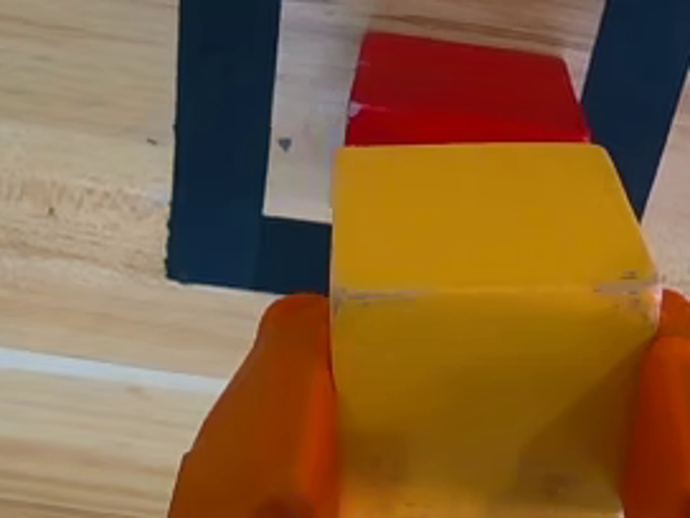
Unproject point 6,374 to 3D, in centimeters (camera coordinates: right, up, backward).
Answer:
(-8.2, -2.8, -25.1)

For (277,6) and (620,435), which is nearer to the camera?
(620,435)

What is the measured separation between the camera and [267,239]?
0.224m

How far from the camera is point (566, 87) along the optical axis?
0.182m

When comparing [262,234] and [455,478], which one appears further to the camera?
[262,234]

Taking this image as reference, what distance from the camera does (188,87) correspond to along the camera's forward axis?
0.208 metres

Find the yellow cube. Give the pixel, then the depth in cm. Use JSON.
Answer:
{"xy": [485, 321], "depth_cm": 12.2}

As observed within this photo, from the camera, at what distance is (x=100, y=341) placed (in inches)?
9.58

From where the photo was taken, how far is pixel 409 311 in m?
0.122

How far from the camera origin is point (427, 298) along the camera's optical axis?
121 mm

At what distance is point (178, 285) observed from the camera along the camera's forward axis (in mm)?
233

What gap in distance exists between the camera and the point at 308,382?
122mm

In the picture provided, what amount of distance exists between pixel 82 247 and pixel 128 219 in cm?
1.4

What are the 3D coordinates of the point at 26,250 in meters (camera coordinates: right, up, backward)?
(-0.072, 0.002, -0.232)

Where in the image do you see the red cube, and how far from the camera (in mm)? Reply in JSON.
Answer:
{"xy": [468, 95], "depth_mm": 173}

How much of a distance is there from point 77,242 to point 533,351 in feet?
0.445

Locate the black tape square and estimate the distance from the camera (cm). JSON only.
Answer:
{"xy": [229, 21], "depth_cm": 20.0}

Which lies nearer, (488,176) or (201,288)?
(488,176)

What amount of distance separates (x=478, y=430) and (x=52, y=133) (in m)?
0.126
